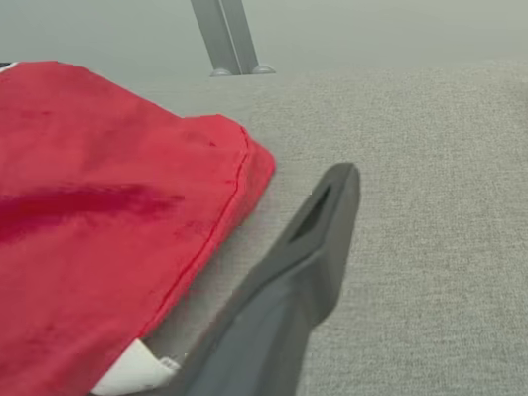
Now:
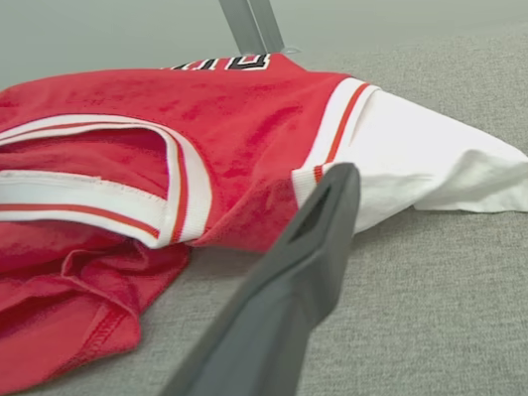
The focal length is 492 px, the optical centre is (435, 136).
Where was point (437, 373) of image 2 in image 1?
[380, 385]
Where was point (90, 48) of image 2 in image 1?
[61, 53]
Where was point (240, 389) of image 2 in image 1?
on the gripper
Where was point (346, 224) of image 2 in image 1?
on the gripper
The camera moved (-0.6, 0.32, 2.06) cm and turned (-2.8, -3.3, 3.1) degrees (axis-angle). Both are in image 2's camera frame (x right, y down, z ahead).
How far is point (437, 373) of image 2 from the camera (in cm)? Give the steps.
In image 1: (380, 385)
Lens distortion: small
With the camera's turn undone = (380, 385) rotated by (2.8, 3.3, -3.1) degrees = (422, 356)
Parallax in y = 356 - 373 = -17 px
Pixels from centre = 356 - 136 = 220 px
Depth = (focal length * move down - pixels from centre * move ahead) / parallax = (492 * 0.32 - 220 * 2.06) / (-17) = (157.44 - 453.2) / (-17) = -295.76 / (-17) = 17.4 cm
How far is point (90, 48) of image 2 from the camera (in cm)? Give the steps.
In image 1: (61, 53)
Lens distortion: too large to triangulate
Depth by eye ~ 77.8 cm
